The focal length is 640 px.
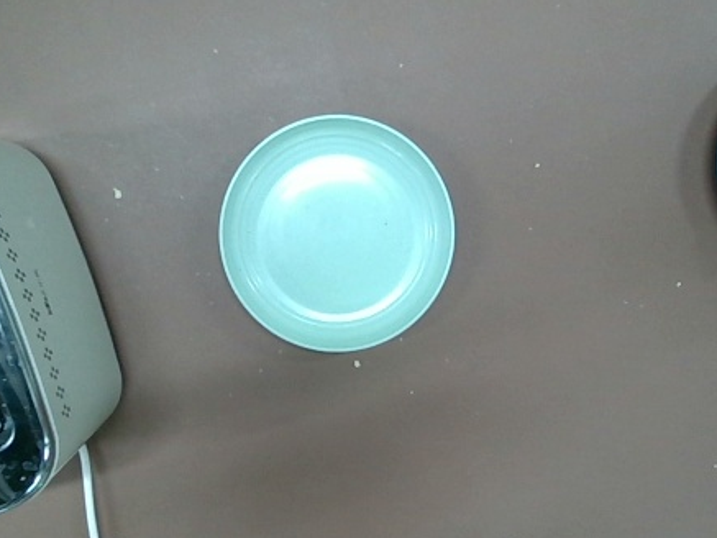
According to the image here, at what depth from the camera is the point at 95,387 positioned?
18.57 inches

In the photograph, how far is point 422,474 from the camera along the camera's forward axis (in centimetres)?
58.9

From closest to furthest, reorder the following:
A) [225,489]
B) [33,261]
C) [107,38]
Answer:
[33,261] → [107,38] → [225,489]

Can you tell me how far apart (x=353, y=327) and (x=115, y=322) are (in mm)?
207

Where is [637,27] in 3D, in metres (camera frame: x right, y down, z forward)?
(0.245, -0.212, 0.573)

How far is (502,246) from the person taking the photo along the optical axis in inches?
22.76

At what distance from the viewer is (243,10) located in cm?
53.8

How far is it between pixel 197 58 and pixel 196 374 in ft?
0.884

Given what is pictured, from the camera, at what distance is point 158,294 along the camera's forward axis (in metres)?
0.550

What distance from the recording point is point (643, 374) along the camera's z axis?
60.3 centimetres

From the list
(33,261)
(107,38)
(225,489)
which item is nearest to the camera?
(33,261)

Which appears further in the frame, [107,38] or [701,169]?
[701,169]

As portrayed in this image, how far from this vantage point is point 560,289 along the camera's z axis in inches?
23.11

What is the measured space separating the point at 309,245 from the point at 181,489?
9.94 inches

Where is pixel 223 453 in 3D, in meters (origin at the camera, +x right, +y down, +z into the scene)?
(-0.123, 0.169, 0.568)

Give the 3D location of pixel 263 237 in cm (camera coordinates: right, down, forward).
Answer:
(-8.1, -2.6, 54.6)

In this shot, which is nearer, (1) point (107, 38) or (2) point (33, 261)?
(2) point (33, 261)

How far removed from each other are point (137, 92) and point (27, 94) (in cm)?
8.8

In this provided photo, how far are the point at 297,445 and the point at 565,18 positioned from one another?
44.6 centimetres

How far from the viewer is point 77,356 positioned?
1.484 ft

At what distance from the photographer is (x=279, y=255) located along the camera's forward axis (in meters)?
0.550

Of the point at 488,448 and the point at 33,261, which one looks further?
the point at 488,448

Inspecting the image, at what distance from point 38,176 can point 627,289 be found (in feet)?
1.695
